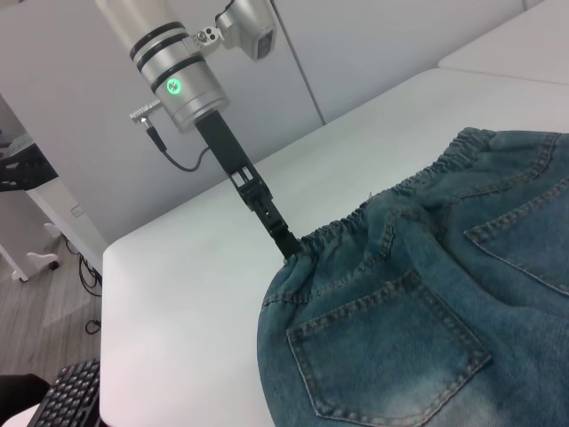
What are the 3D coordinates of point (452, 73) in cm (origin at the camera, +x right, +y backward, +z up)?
(23.8, -79.3, 20.7)

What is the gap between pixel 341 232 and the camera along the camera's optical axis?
489mm

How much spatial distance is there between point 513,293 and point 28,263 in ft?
9.457

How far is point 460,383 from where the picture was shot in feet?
1.025

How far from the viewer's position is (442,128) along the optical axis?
2.104 ft

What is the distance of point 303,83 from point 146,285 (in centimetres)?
38.3

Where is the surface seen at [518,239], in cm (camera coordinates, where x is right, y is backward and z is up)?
(16.7, -39.7, -1.8)

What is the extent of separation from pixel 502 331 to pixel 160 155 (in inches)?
23.55

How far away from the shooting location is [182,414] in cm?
40.8

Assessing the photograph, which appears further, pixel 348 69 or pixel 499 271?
pixel 348 69

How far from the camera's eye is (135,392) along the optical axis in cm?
45.8

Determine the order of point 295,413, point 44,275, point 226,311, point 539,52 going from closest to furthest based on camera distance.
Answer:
1. point 295,413
2. point 226,311
3. point 539,52
4. point 44,275

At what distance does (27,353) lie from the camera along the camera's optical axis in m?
2.148

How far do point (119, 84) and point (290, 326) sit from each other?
48.4cm

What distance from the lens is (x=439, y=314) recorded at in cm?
35.9

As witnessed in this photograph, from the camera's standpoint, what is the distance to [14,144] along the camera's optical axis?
5.127 feet

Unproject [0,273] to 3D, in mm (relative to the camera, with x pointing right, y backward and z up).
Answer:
(-1661, -3117, -336)

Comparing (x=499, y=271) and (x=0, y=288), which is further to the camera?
(x=0, y=288)

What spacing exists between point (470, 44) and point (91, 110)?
1.931 ft

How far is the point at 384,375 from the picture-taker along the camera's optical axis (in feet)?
1.122

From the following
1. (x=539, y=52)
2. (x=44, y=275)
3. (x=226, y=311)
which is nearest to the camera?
(x=226, y=311)

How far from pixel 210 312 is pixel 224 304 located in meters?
0.015
